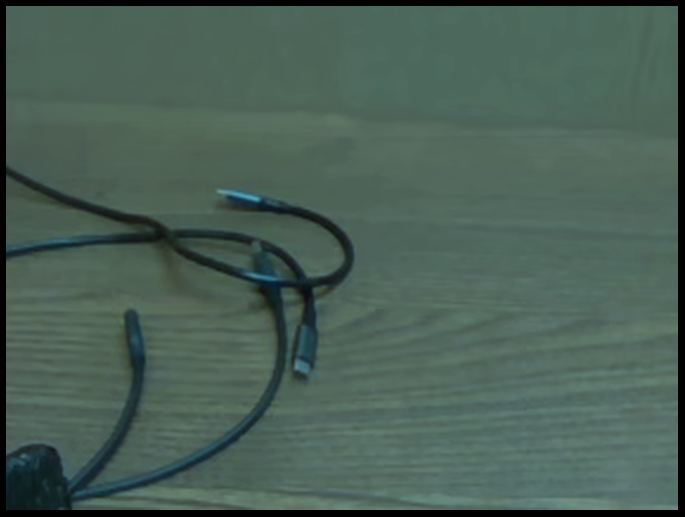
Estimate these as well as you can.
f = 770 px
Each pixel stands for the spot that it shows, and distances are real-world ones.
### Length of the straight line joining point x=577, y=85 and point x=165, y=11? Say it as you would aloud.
thirty-two centimetres

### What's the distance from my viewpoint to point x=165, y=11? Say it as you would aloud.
sixty centimetres

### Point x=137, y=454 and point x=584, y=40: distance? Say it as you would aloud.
forty-three centimetres

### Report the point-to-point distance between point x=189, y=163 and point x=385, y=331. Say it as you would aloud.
twenty-three centimetres

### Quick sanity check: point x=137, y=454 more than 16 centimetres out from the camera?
yep

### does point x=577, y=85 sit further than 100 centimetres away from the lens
nope

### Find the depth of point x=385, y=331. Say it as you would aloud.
thirty-nine centimetres

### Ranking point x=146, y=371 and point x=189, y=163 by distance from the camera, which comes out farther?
point x=189, y=163

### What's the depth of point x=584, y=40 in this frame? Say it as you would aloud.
fifty-seven centimetres

